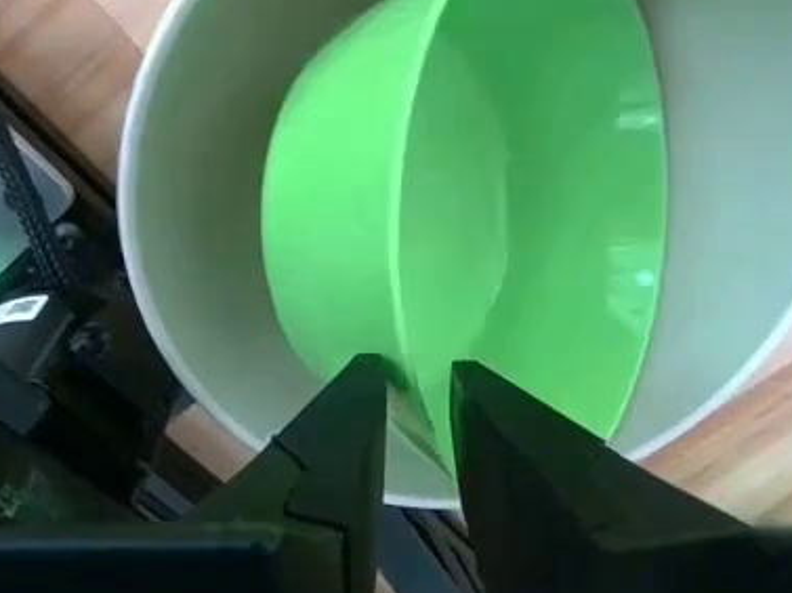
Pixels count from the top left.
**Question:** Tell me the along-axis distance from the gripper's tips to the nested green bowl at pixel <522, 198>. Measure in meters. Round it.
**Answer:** About 0.09 m.

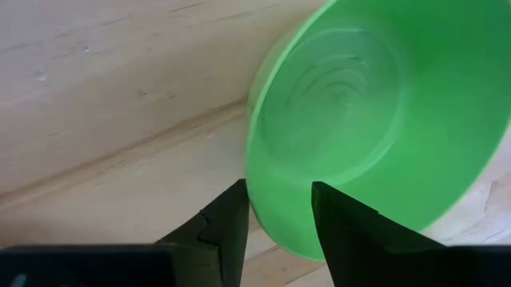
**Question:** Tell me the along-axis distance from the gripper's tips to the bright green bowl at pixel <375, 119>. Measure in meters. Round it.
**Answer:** About 0.04 m.

